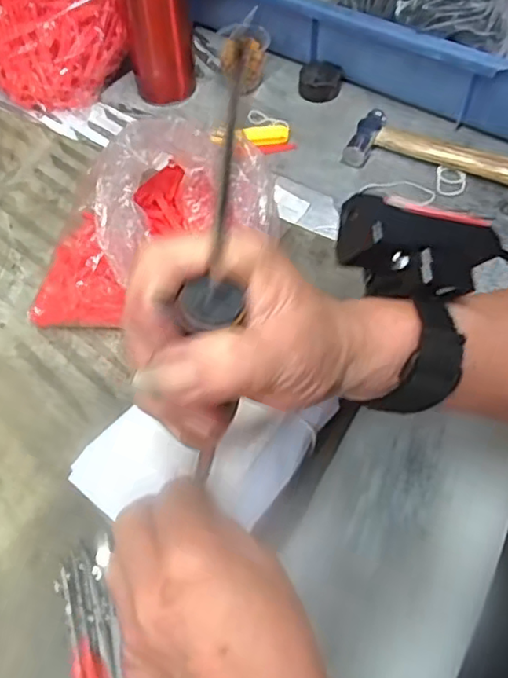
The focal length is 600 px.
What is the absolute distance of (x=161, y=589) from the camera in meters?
0.249

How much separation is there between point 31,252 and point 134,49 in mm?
216

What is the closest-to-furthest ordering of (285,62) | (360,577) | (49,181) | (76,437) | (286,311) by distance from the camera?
(286,311), (360,577), (76,437), (49,181), (285,62)

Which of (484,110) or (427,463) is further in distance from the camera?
(484,110)

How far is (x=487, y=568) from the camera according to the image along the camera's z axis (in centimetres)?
34.7

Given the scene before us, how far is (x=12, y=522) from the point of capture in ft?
1.178

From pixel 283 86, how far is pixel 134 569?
44.7 cm

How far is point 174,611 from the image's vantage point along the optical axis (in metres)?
0.247

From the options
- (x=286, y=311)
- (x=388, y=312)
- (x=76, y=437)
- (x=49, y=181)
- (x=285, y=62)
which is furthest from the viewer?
(x=285, y=62)

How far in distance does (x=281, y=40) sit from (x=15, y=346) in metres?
0.381

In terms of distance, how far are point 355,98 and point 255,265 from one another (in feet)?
1.311

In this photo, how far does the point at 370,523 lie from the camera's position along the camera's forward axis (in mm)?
356

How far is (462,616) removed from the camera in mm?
339

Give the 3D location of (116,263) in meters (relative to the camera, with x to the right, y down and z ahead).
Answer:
(-0.087, -0.049, 0.367)

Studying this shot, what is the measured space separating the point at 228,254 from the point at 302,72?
0.415 m

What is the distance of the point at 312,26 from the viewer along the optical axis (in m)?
0.511

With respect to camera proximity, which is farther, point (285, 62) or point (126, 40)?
point (285, 62)

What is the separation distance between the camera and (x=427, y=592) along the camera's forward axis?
0.344 meters

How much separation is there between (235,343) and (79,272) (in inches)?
9.36

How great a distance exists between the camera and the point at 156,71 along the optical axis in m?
0.525

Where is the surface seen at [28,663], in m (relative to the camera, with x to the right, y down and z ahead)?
(-0.117, 0.163, 0.328)

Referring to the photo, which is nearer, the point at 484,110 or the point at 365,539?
the point at 365,539

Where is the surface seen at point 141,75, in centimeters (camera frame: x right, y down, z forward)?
(-10.7, -25.4, 53.7)
